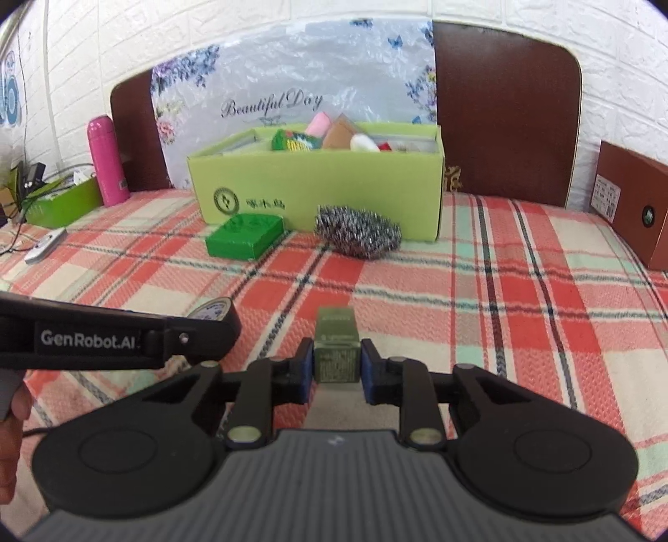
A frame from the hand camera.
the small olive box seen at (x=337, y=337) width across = 0.019m
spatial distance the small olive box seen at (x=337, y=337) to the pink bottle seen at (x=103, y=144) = 0.638m
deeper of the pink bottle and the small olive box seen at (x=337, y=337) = the pink bottle
